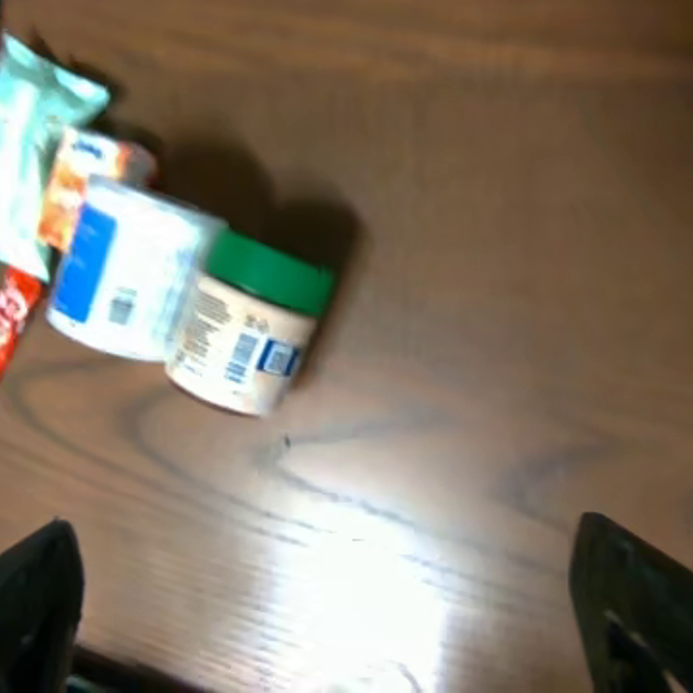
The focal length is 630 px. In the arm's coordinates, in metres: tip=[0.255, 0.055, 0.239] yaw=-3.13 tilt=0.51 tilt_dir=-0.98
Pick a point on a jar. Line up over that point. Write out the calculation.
Jar: at (258, 297)
Spot straight below the gripper: (457, 404)
Offset right in the image ≈ -0.088 m
Offset up in the image ≈ 0.055 m
Image right, in the arm's axes = (cos(yaw), sin(yaw)) = (cos(-3.13), sin(-3.13)) = (-1.000, -0.012)
Image up, in the arm's axes = (-sin(yaw), cos(yaw)) = (0.012, -1.000)
Move = offset right × image right + offset up × image up = -0.088 × (-1.000, -0.012) + 0.055 × (0.012, -1.000) = (0.089, -0.054) m
New position = tip + move = (0.255, 0.055) + (0.089, -0.054) = (0.344, 0.001) m
Distance to move = √(0.089² + (-0.054)²) = 0.104 m
Lined up to begin with (within 0.02 m)? 0.104 ≥ 0.02, so no
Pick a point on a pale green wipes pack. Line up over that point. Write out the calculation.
Pale green wipes pack: at (41, 99)
Spot straight below the gripper: (457, 404)
Offset right in the image ≈ -0.246 m
Offset up in the image ≈ 0.181 m
Image right, in the arm's axes = (cos(yaw), sin(yaw)) = (cos(-3.13), sin(-3.13)) = (-1.000, -0.012)
Image up, in the arm's axes = (-sin(yaw), cos(yaw)) = (0.012, -1.000)
Move = offset right × image right + offset up × image up = -0.246 × (-1.000, -0.012) + 0.181 × (0.012, -1.000) = (0.248, -0.178) m
New position = tip + move = (0.255, 0.055) + (0.248, -0.178) = (0.503, -0.123) m
Distance to move = √(0.248² + (-0.178)²) = 0.305 m
Lined up to begin with (within 0.02 m)? 0.305 ≥ 0.02, so no
